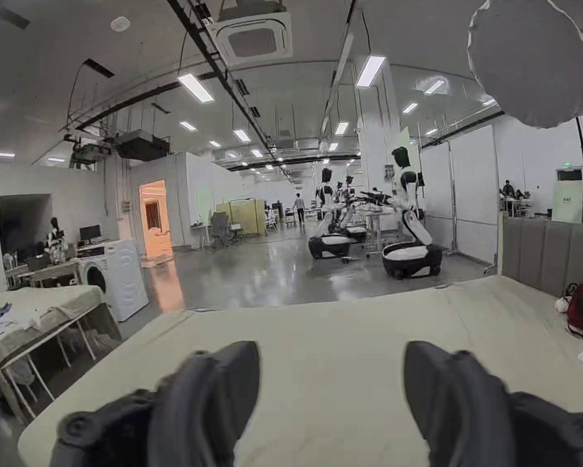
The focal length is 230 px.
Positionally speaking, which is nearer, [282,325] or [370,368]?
[370,368]

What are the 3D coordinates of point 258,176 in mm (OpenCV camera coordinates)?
(-1206, -2009, 8151)

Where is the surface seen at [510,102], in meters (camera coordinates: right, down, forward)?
(1.251, -0.825, 0.810)

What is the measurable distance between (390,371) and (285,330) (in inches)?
18.19

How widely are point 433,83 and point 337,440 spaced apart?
9222mm

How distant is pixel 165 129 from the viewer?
24.311 ft

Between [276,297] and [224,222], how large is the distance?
4672 millimetres

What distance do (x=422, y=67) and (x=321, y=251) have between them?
21.728 feet

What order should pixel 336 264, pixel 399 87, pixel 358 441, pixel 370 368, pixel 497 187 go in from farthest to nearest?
pixel 399 87
pixel 336 264
pixel 497 187
pixel 370 368
pixel 358 441

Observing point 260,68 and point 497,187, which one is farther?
point 260,68

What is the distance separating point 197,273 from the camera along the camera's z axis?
4216mm

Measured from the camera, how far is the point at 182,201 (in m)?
6.684

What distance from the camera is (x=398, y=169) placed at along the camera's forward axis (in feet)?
8.439

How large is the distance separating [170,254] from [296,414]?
7113 mm

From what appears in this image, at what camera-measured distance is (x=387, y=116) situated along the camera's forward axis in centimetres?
544.4

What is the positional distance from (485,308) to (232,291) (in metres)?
2.824

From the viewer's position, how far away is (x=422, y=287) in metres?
2.114

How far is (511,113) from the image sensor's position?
0.854 m

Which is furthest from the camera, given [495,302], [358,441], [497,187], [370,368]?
[497,187]

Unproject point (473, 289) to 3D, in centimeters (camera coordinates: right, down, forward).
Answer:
(91.0, 28.6, 90.5)

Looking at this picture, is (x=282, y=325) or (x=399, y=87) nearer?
(x=282, y=325)

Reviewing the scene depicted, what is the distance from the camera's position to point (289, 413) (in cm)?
45.4

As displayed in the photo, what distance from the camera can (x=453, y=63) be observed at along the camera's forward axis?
462.4 centimetres
